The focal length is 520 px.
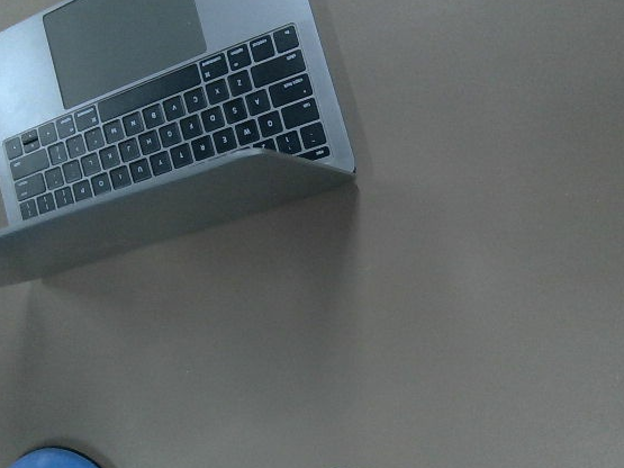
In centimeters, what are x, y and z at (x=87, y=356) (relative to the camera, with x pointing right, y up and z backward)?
(-19.1, -10.3, -44.1)

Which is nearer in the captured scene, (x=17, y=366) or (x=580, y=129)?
(x=580, y=129)

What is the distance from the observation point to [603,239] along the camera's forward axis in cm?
33.8

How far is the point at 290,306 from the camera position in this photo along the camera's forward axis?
1.291ft

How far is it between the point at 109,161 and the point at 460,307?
29.3cm

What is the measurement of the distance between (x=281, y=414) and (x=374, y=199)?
177 millimetres

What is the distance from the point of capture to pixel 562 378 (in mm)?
347

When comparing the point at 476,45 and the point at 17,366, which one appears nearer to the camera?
the point at 476,45

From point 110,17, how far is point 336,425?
36.5 cm

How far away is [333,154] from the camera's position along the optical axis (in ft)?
1.218

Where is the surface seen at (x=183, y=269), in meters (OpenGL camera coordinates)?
(-0.102, -0.028, -0.415)

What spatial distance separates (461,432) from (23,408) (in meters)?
0.372

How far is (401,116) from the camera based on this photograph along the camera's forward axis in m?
0.367

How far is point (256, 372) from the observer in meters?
0.403

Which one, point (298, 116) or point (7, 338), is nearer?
point (298, 116)

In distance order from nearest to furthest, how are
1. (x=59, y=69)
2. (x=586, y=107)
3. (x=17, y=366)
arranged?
(x=586, y=107) → (x=59, y=69) → (x=17, y=366)

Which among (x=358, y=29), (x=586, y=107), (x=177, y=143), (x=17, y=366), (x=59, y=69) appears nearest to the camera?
(x=586, y=107)

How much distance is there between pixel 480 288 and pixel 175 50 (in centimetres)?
28.8

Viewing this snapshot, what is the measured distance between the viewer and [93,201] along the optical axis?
182 millimetres

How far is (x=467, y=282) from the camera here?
360 mm

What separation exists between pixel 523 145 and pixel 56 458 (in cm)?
44.6

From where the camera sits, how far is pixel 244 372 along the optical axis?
405 mm

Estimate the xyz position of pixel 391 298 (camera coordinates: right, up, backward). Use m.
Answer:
(0.057, -0.046, -0.374)
